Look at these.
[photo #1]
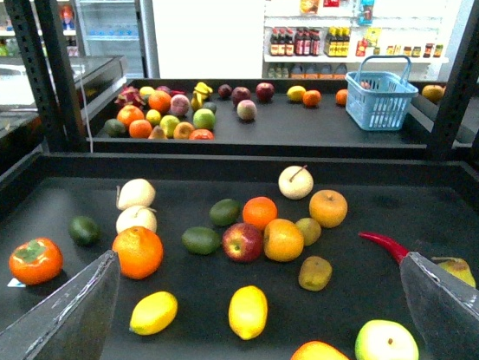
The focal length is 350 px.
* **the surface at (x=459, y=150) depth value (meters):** 1.044
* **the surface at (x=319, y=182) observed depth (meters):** 1.001
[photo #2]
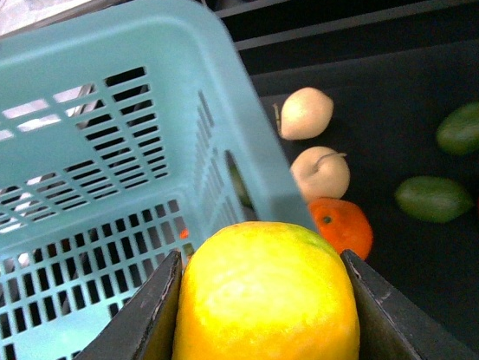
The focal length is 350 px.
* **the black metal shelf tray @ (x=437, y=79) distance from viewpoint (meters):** 0.542
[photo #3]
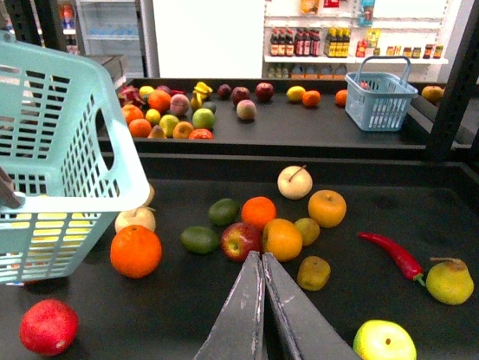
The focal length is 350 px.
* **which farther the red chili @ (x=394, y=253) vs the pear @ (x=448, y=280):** red chili
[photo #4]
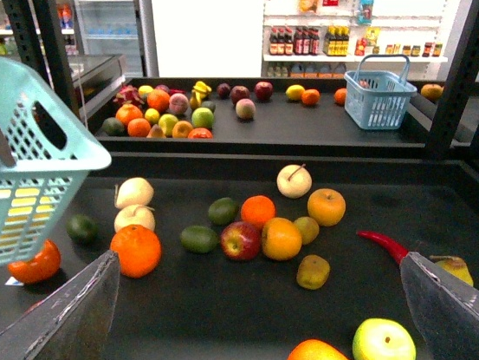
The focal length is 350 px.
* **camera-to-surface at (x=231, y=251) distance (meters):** 0.681
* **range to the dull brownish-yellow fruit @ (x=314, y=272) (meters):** 0.634
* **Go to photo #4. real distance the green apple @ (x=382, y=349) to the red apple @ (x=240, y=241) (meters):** 0.302
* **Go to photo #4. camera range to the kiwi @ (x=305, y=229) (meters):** 0.748
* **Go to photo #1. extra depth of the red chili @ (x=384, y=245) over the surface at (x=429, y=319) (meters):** 0.661
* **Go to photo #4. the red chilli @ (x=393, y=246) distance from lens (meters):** 0.729
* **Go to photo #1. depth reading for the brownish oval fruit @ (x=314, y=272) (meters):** 0.636
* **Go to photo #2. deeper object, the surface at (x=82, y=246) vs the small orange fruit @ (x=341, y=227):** small orange fruit @ (x=341, y=227)
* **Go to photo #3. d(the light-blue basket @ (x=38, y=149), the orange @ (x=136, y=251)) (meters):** 0.240
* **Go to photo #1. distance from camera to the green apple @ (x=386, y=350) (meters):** 0.480
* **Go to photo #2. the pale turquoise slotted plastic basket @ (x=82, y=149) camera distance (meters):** 0.246
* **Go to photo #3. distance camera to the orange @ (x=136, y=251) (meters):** 0.625
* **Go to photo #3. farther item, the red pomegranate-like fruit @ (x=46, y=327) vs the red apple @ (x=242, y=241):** red apple
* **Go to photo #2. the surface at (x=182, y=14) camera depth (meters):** 0.182
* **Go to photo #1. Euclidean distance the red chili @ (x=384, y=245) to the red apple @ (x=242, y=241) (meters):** 0.318
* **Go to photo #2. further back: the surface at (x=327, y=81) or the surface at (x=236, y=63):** surface at (x=327, y=81)
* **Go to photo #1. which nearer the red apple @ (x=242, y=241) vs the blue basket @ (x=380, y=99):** red apple
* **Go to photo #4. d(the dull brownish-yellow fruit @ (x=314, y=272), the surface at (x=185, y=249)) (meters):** 0.271
